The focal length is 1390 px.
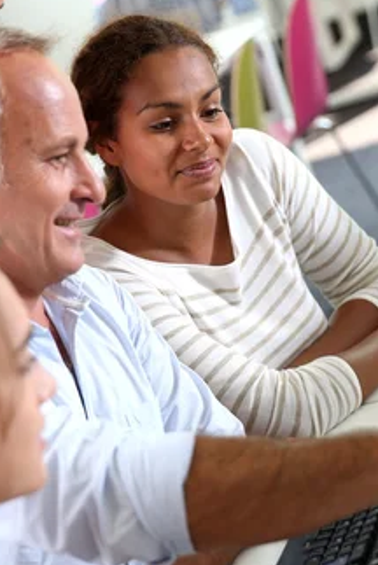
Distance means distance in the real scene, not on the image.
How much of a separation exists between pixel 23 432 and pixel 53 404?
45 centimetres

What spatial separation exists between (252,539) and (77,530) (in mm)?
182

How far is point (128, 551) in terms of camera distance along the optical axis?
1.33 m

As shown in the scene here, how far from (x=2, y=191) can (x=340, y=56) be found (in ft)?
23.6

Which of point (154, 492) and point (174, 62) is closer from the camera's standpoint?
point (154, 492)

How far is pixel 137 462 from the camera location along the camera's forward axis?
4.33ft

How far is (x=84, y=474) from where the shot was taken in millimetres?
1351

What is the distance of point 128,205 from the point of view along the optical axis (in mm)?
2328

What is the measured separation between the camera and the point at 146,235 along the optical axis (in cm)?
228

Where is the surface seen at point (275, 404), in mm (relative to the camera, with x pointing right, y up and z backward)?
(126, -178, -2012)

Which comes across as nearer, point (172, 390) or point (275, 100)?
point (172, 390)

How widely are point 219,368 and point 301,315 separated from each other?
0.36 meters

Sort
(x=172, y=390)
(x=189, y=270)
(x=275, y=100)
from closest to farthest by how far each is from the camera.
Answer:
(x=172, y=390)
(x=189, y=270)
(x=275, y=100)

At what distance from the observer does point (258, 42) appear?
17.7 feet

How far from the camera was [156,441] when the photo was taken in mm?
1334

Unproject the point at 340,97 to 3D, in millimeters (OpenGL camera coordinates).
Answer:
(829, 1013, -7643)

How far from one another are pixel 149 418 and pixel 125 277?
0.40 m

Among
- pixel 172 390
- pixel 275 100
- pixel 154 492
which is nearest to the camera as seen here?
pixel 154 492

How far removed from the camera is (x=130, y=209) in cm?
232

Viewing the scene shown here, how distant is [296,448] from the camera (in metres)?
1.30

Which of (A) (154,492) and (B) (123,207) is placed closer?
(A) (154,492)

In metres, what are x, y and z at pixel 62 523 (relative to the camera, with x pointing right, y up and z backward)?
(-0.13, -0.24, -1.37)

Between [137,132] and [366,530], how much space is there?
3.21ft
